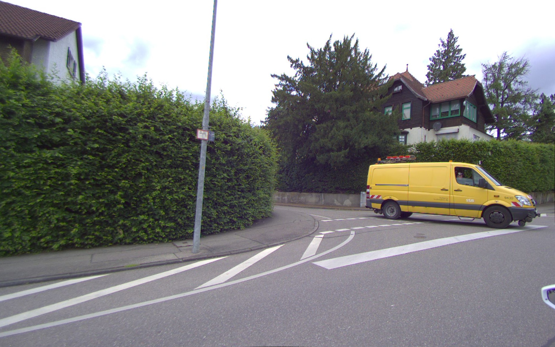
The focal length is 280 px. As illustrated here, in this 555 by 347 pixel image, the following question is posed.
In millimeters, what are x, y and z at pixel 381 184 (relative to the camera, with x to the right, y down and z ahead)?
(4482, 398, 12570)

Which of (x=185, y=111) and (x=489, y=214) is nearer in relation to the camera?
(x=185, y=111)

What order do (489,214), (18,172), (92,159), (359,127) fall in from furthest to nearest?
(359,127) > (489,214) > (92,159) > (18,172)

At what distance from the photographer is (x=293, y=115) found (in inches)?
849

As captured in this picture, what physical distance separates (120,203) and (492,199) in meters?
11.7

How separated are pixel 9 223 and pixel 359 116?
64.1ft

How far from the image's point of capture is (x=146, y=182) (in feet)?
23.4

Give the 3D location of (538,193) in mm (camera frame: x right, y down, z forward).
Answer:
(22480, 1473, 24708)

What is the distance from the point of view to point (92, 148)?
6.77m

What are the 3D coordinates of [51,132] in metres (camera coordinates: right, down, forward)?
(-5.22, -0.94, 6.53)

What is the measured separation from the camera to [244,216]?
8.99m

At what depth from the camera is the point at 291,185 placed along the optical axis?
2702cm

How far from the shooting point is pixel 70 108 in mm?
6726

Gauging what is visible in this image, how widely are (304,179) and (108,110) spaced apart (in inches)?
794

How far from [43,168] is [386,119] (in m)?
20.4

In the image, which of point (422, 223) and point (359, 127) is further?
point (359, 127)

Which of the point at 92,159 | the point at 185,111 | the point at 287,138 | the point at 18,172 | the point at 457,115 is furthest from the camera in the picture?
the point at 457,115

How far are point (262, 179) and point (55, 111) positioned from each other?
6.23 m

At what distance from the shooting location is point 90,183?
21.5 ft

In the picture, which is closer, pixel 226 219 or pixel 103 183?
pixel 103 183

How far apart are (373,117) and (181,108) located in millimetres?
17718

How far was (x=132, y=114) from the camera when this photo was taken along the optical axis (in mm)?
7196

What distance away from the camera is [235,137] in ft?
30.7
